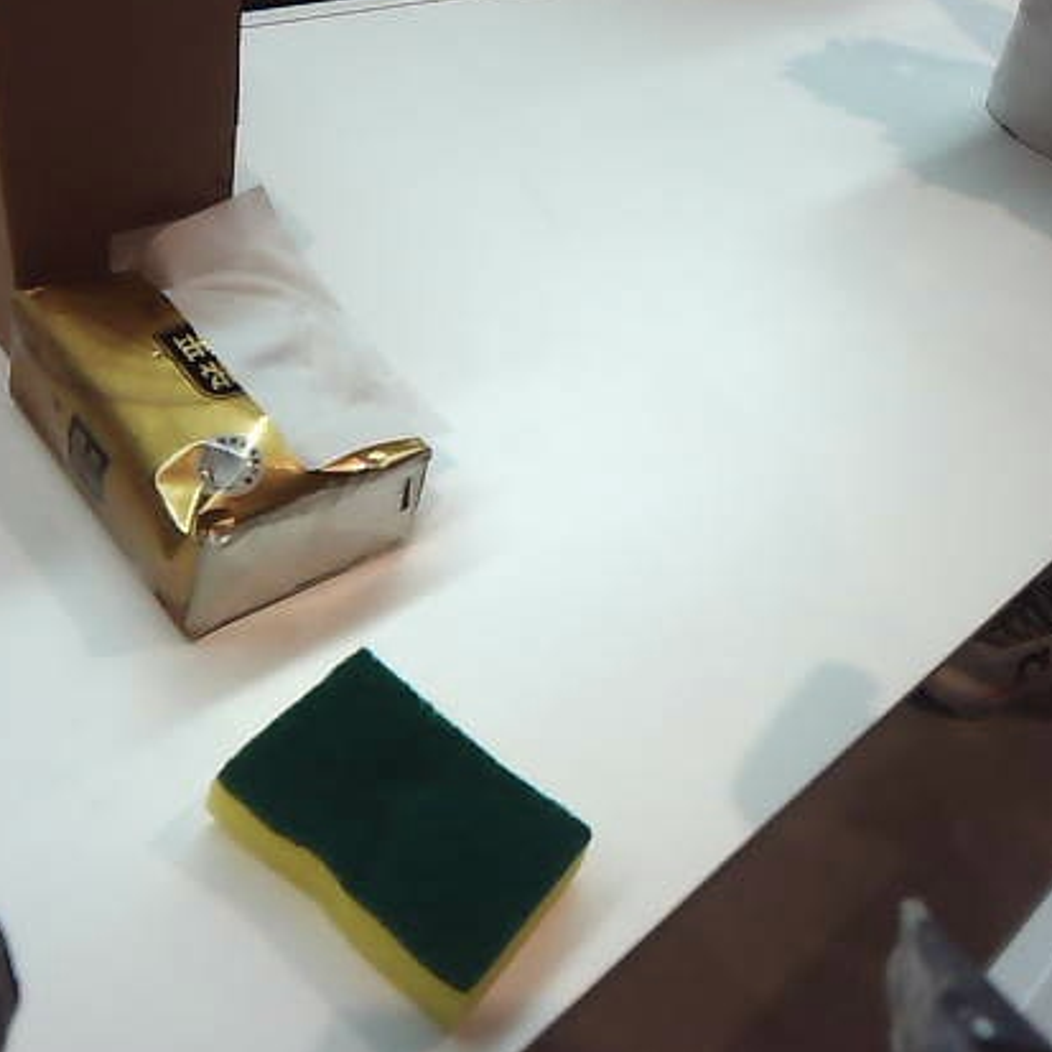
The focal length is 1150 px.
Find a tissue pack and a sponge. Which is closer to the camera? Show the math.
Tissue pack: at (192, 475), depth ≈ 39.3 cm
Sponge: at (434, 857), depth ≈ 35.8 cm
Compare the depths: 35.8 < 39.3
Closer: sponge
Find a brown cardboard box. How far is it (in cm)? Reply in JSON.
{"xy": [21, 47], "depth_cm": 37.0}
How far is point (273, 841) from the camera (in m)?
0.354
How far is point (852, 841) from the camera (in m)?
1.350
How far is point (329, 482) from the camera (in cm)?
40.9
